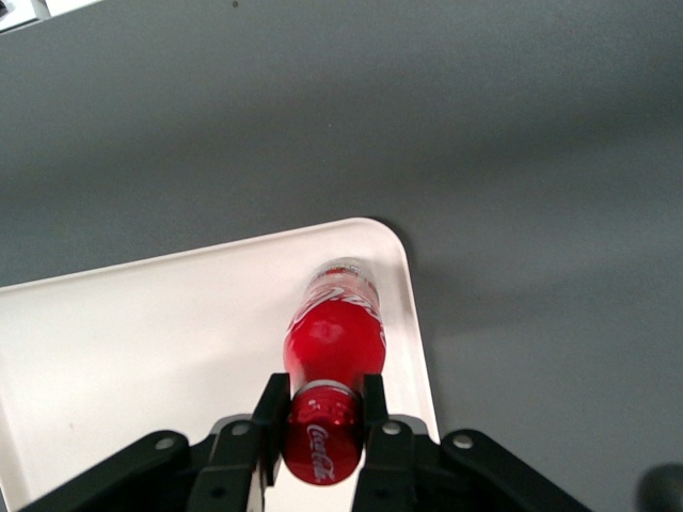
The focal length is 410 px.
Question: Could you estimate how far the spot at (328, 377) is from the camera?
Answer: The spot at (328, 377) sits about 0.14 metres away.

Question: Any idea how far the spot at (351, 107) is from the tray at pixel (140, 353)?
Answer: roughly 0.25 metres

